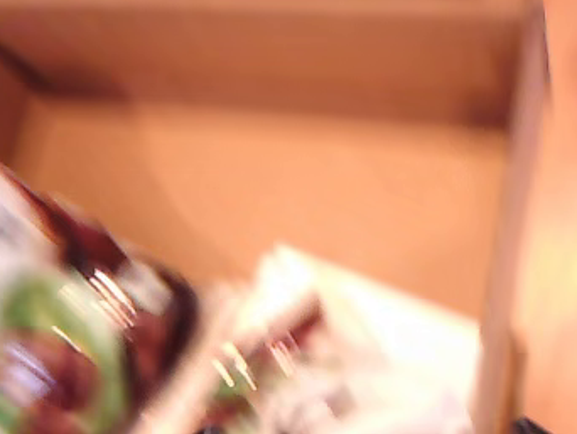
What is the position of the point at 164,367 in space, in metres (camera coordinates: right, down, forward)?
(-0.041, 0.050, 0.252)

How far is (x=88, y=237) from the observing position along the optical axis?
26.0 cm

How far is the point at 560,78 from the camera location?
0.259m

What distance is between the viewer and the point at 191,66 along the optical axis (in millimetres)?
271

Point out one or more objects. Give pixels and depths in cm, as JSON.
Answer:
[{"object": "green-and-white bag", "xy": [43, 357], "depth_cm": 23.4}, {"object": "cardboard box", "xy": [296, 36], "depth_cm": 23.6}]

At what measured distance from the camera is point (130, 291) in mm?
252

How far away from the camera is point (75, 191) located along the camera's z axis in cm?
31.1

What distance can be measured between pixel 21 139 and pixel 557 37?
0.666ft

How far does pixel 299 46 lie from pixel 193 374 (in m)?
0.111

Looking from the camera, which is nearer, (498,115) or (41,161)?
(498,115)

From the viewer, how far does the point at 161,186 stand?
0.976 ft

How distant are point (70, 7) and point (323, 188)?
10.1 centimetres

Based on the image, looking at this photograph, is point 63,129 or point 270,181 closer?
point 270,181

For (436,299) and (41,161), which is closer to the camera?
(436,299)

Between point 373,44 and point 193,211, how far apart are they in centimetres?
9.8

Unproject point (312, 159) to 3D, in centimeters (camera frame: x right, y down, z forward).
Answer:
(0.9, -2.1, 27.9)

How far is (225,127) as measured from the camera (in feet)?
0.969

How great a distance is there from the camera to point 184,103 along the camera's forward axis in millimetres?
298
